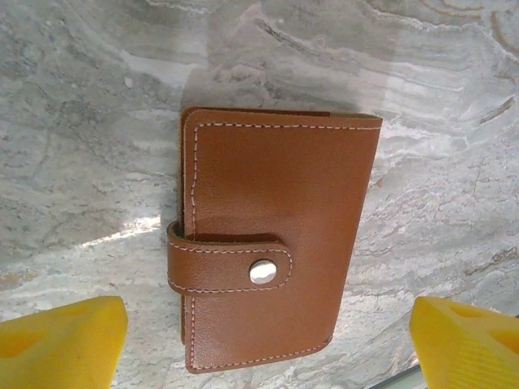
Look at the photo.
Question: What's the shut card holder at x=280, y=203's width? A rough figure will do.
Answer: Best guess: 74 mm.

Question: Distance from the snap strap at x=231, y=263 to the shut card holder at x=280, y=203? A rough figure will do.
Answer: Roughly 27 mm in a straight line.

